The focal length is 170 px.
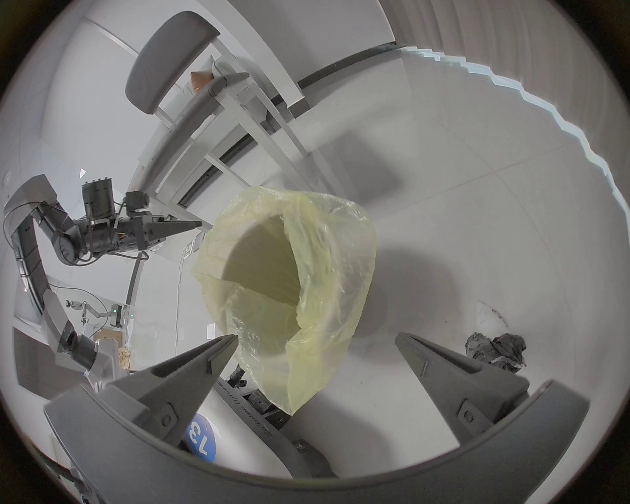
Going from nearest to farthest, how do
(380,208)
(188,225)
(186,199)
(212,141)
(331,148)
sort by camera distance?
1. (188,225)
2. (212,141)
3. (380,208)
4. (331,148)
5. (186,199)

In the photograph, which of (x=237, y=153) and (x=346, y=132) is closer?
(x=346, y=132)

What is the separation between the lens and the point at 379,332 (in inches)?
13.25

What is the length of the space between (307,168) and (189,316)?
94.0 cm

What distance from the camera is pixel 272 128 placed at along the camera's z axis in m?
1.050

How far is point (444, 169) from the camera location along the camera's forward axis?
379 millimetres

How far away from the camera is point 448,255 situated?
1.034ft

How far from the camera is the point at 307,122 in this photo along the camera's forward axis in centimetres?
88.1

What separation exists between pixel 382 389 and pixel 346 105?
4.005 feet

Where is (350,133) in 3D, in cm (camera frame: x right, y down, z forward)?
(15.8, -51.9, 64.0)

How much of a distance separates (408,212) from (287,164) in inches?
12.69

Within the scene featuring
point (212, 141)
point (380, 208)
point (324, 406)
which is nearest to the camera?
point (212, 141)

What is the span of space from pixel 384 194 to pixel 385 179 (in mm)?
58

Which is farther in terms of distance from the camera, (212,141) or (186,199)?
(186,199)

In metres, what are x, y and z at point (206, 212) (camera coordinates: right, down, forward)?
(-0.788, -0.292, 1.107)

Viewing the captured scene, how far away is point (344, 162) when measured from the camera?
0.582 m

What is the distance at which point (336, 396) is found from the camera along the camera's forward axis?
1.049 feet

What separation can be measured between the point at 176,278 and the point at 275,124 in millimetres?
1314

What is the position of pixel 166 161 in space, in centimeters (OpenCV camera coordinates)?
(-31.6, -19.6, 26.6)

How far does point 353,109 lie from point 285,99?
1.662 feet

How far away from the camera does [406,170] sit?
1.448 feet

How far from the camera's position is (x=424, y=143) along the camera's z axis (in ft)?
1.444

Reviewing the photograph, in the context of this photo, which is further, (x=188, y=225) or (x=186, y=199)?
(x=186, y=199)
